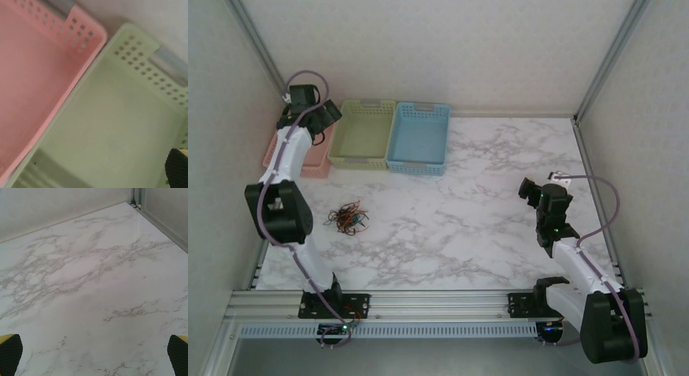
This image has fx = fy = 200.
1. If I'm looking through this camera, how far away is the green basket near (114, 127)? I need it in inches. Use a full sentence.
Seen from the camera, the green basket near (114, 127) lies at a depth of 13.3 inches.
2. How far away from the viewer does point (110, 27) sit? I need it in inches. Tell me briefly.
The z-distance from the camera to point (110, 27) is 14.2 inches.
3. Find the distance between point (110, 27) and the green basket near (114, 127). I need it in inches. Use a full sentence.
A straight line from point (110, 27) to the green basket near (114, 127) would be 6.8 inches long.
4. What's the straight distance from point (157, 60) over to point (100, 4)? I need it in inches. Tell me briefly.
The distance of point (157, 60) from point (100, 4) is about 5.0 inches.
5. Where along the depth axis is point (138, 81), counting from the camera? I need it in inches. Tell me briefly.
Point (138, 81) is at a depth of 14.9 inches.
6. From the camera, how far is point (176, 127)? I need it in inches. Tell me briefly.
Point (176, 127) is at a depth of 15.0 inches.
7. Let me know the depth of point (157, 60). I need it in inches. Use a full sentence.
From the look of it, point (157, 60) is 13.4 inches from the camera.
